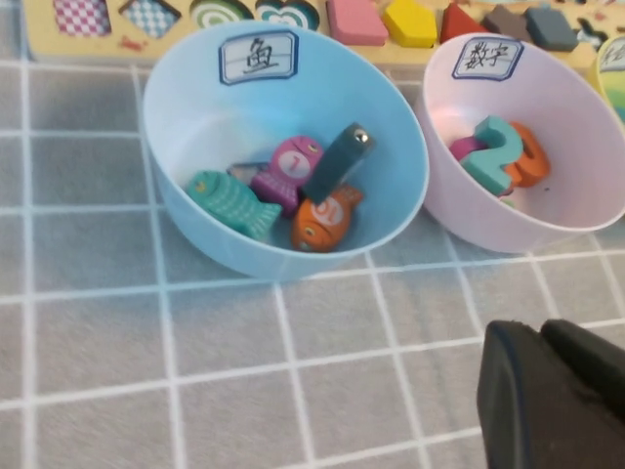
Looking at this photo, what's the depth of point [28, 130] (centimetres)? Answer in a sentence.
The camera sees point [28, 130] at a depth of 25.2 centimetres.
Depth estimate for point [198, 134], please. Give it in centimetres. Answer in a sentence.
Point [198, 134] has a depth from the camera of 27.3 centimetres.
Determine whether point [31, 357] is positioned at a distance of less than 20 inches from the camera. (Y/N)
Y
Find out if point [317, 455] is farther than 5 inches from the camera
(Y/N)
Y
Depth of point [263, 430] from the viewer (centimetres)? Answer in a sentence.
Seen from the camera, point [263, 430] lies at a depth of 22.2 centimetres.
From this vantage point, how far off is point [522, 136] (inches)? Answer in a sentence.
The distance between the lens and point [522, 136] is 13.1 inches.
